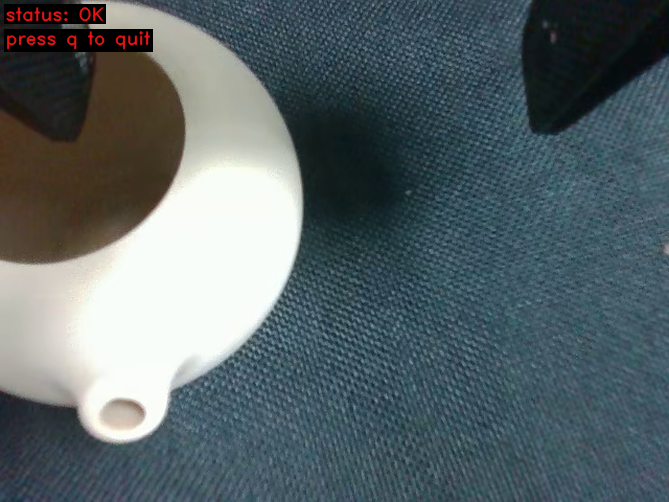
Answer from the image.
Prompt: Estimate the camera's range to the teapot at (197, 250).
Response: 111 mm

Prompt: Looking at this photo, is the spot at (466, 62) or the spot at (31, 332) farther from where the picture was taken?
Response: the spot at (466, 62)

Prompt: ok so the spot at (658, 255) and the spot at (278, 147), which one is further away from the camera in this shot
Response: the spot at (658, 255)

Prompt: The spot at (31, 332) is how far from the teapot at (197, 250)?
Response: 30 mm

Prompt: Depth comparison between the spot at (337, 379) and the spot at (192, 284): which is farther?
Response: the spot at (337, 379)

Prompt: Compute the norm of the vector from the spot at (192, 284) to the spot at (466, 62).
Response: 117 mm

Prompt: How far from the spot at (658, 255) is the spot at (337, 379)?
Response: 90 mm

